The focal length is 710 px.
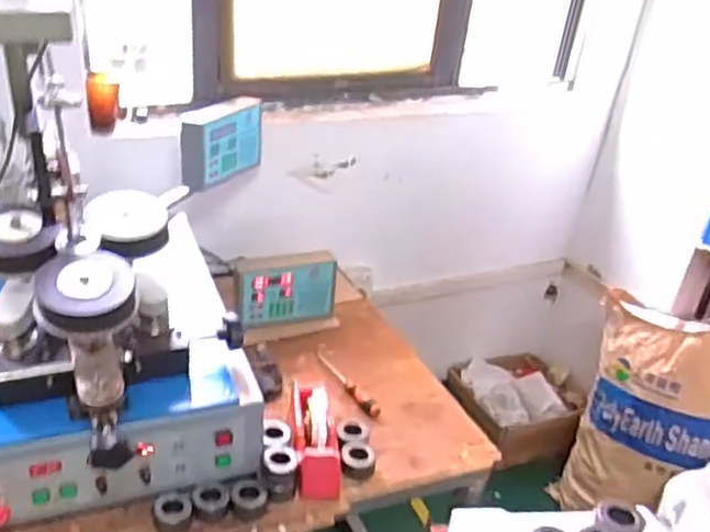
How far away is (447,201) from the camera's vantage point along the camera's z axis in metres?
2.010

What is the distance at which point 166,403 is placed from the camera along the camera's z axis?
1077 millimetres

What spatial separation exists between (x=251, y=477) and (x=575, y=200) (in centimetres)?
139.3

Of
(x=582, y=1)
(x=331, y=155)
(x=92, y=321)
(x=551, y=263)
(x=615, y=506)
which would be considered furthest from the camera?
(x=551, y=263)

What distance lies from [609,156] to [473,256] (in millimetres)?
443

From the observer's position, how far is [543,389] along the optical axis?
2.203 meters

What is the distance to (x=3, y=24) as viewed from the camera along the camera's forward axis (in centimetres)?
74.2

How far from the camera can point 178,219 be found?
4.778 feet

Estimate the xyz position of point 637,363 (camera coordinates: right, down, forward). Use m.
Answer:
(0.667, 0.243, 1.813)

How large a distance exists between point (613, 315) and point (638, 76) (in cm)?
61.7

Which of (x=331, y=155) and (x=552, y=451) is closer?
(x=331, y=155)

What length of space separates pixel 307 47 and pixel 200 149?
0.465 meters

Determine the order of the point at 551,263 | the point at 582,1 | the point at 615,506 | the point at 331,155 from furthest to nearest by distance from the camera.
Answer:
1. the point at 551,263
2. the point at 582,1
3. the point at 331,155
4. the point at 615,506

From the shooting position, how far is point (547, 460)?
2.063m

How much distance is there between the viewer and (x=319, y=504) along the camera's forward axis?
1.167 m

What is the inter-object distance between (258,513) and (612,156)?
1452 mm

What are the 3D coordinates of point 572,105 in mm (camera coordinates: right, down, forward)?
(567, -421, 2045)

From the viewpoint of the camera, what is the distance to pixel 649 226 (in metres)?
1.998

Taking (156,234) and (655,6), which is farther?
(655,6)

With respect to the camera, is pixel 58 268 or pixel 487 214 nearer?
pixel 58 268

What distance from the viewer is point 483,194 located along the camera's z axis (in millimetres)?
2055

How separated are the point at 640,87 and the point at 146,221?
4.686ft

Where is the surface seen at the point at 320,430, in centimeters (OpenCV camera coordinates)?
(-6.2, 28.2, 119.4)
